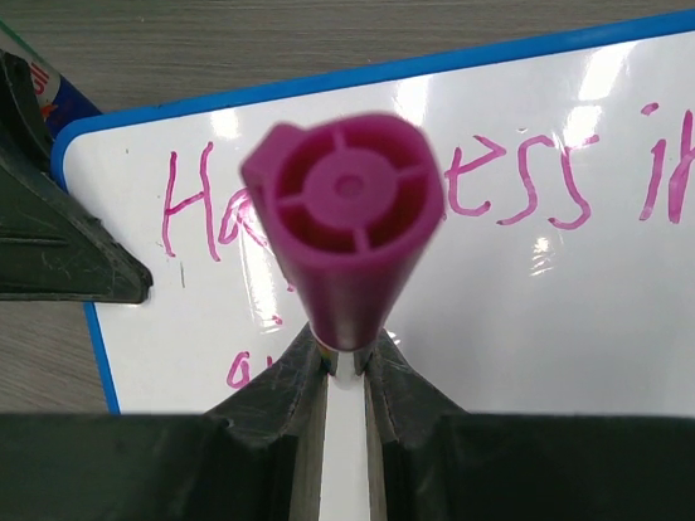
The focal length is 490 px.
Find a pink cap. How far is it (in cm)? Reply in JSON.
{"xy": [345, 190], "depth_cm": 5.4}
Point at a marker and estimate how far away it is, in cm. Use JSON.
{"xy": [63, 105], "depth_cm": 34.0}
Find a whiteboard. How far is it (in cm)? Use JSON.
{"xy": [583, 283], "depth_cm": 16.0}
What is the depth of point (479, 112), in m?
0.16
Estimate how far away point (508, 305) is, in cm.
16.8
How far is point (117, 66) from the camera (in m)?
0.43
